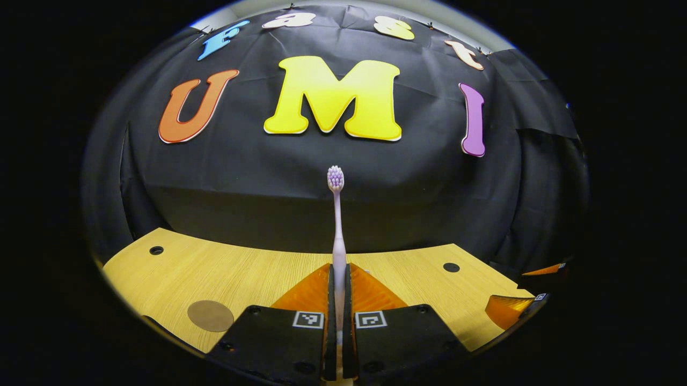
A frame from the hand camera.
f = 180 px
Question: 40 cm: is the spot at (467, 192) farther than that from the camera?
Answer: yes

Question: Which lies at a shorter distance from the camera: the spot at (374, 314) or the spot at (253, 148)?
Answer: The nearer one is the spot at (374, 314).

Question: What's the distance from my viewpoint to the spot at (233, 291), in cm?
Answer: I'd estimate 23.4 cm.

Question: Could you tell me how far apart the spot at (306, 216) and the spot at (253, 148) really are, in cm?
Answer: roughly 23.7 cm

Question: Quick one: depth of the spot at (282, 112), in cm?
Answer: I'd say 35.6 cm.

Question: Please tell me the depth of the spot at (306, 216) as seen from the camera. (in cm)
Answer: The depth is 42.3 cm.

